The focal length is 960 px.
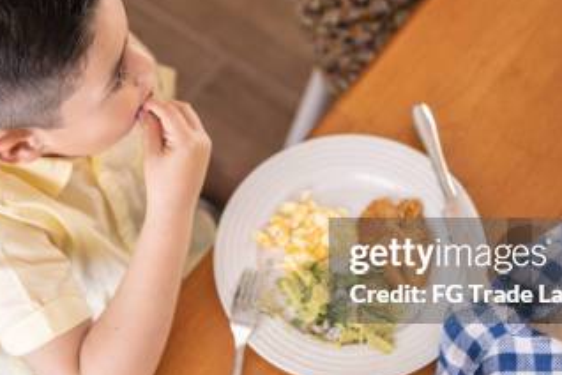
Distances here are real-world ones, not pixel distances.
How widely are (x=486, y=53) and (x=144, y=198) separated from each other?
454mm

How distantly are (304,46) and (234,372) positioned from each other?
55.9 inches

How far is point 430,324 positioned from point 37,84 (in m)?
0.45

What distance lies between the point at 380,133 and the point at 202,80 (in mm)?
1196

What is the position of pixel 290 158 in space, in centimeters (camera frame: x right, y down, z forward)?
(1, -3, 107)

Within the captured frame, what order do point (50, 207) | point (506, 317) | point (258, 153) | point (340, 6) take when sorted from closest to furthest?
1. point (506, 317)
2. point (50, 207)
3. point (340, 6)
4. point (258, 153)

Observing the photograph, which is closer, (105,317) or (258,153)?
(105,317)

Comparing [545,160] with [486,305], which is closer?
[486,305]

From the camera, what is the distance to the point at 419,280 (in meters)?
0.99

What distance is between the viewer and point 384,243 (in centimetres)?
102

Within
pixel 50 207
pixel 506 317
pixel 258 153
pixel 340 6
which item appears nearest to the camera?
pixel 506 317

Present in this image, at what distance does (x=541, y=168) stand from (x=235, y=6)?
4.60ft

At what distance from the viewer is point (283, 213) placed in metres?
1.03

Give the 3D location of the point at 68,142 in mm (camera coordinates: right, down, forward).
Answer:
(-219, -46, 975)

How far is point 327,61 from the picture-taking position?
1663mm

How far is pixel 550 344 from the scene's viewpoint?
2.80 feet

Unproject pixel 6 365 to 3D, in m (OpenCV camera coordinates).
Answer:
(-0.35, 0.22, 1.20)

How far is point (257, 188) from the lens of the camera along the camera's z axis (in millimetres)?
1051

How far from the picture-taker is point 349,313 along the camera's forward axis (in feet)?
3.19

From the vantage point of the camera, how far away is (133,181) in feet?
3.90

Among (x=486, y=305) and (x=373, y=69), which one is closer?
(x=486, y=305)

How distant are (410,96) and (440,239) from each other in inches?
7.1

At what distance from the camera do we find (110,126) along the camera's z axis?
3.20 ft
